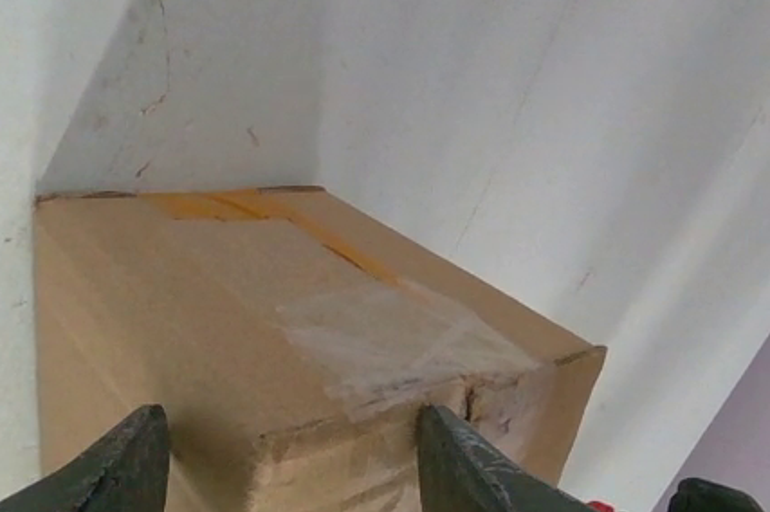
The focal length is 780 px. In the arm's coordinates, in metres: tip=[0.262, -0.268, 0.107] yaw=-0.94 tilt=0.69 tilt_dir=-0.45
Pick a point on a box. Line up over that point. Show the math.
Box: at (242, 307)
Going straight down, the gripper lands at: (290, 424)
Error right in the image ~ 0.009 m, ignoring height (the point only appears left of the landing spot because of the viewpoint)
Error up in the image ~ 0.009 m
Image right, in the arm's axes = (cos(yaw), sin(yaw)) = (cos(-0.94), sin(-0.94)) = (0.590, -0.808)
Image up, in the arm's axes = (-sin(yaw), cos(yaw)) = (0.808, 0.590)
Move = error right * image right + error up * image up = 0.009 * (0.590, -0.808) + 0.009 * (0.808, 0.590) = (0.013, -0.002) m
Target = tip + move = (0.262, -0.268) + (0.013, -0.002) = (0.275, -0.270) m
Length of the move = sqrt(0.013**2 + (-0.002)**2) = 0.013 m
Already lined up (within 0.02 m)? 0.013 < 0.02, so yes
